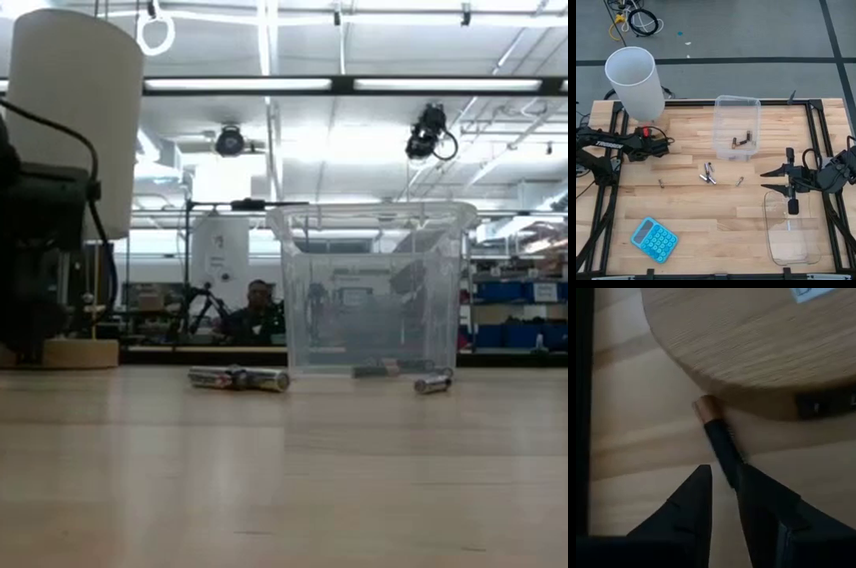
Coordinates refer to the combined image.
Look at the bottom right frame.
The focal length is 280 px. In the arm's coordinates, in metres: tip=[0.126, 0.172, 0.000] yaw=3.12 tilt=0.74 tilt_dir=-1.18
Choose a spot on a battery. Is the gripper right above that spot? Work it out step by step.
Battery: pixel (718, 436)
Going straight down, the gripper lands at: (728, 480)
Error right in the picture ≈ -0.002 m
Error up in the picture ≈ 0.019 m
Picture right, in the arm's axes = (cos(yaw), sin(yaw)) = (cos(3.12), sin(3.12)) = (-1.000, 0.022)
Picture up, in the arm's axes = (-sin(yaw), cos(yaw)) = (-0.022, -1.000)
Move = error right * picture right + error up * picture up = -0.002 * (-1.000, 0.022) + 0.019 * (-0.022, -1.000) = (0.002, -0.019) m
Goal = tip + move = (0.126, 0.172) + (0.002, -0.019) = (0.128, 0.153) m
Distance to move = sqrt(0.002^2 + (-0.019)^2) = 0.019 m
Lined up (within 0.02 m)? 0.019 < 0.02, so yes
